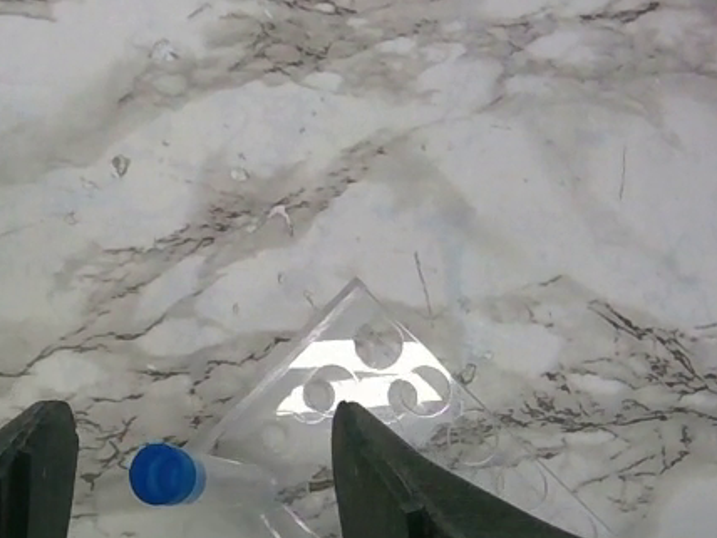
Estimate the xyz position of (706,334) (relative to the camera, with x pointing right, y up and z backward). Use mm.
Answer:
(116, -23, -270)

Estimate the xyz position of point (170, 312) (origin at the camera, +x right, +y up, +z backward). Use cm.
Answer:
(-6.3, -1.4, -23.6)

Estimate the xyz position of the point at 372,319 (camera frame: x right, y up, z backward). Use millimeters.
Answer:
(4, -17, -248)

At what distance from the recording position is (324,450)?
0.770ft

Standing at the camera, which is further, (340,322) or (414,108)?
(414,108)

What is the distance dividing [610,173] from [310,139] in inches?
4.19

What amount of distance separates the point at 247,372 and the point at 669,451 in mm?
142

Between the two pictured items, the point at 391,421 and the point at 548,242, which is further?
the point at 548,242

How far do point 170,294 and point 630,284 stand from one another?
15.8 cm

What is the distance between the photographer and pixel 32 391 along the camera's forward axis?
22.1cm

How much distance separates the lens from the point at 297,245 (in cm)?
25.0

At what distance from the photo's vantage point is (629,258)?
271 millimetres

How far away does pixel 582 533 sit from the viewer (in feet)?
0.802

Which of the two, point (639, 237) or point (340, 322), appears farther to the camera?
point (639, 237)

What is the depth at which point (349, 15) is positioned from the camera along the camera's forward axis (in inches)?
10.80

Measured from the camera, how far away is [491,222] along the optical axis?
265mm

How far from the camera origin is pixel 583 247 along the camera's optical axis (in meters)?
0.269

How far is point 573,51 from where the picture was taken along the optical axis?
0.287 metres

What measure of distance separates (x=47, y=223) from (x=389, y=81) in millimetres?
130

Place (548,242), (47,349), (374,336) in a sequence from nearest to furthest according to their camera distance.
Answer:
(47,349) < (374,336) < (548,242)

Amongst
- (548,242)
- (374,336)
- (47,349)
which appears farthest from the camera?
(548,242)

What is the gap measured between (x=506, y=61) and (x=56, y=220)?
0.170 metres
